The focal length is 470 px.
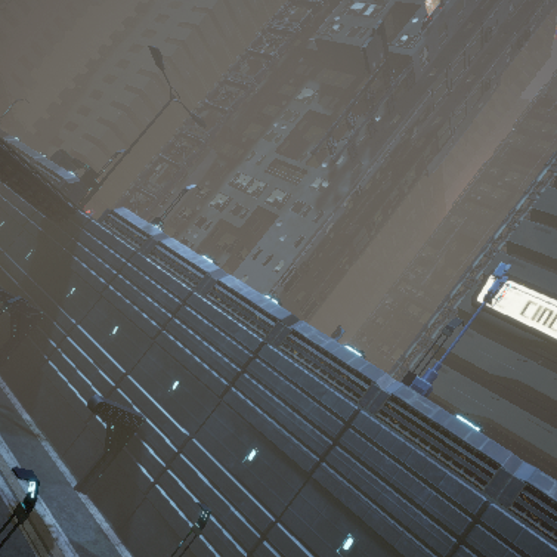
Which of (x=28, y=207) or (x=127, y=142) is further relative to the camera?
(x=127, y=142)

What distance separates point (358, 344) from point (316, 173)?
84.7 ft

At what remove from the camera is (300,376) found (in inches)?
869

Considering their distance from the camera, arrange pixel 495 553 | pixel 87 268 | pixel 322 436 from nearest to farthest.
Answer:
1. pixel 495 553
2. pixel 322 436
3. pixel 87 268

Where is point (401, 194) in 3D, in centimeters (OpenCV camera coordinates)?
(1308, -870, 5328)

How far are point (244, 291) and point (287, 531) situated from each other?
1281 cm

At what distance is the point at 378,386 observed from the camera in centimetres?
2118

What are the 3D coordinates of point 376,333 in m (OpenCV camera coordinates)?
(13.03, 7.73, 64.08)

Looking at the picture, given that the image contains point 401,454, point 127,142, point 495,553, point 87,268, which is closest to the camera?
point 495,553

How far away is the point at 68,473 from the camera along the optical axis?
78.0 ft

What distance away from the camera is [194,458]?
71.6ft

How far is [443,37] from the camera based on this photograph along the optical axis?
49116 millimetres

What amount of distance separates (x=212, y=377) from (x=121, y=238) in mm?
13633

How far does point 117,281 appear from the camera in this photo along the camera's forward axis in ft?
97.9

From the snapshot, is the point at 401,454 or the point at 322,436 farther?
the point at 322,436

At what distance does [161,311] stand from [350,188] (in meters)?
25.0

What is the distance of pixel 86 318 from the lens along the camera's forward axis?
29.6 m

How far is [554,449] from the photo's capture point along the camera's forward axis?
2684cm

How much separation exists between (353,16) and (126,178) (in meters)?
36.8

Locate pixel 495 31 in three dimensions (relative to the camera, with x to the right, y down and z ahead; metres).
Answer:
(23.31, -26.16, 56.15)

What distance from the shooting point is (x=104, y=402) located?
2125 cm

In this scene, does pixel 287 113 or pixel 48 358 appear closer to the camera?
pixel 48 358

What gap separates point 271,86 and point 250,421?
4401 centimetres
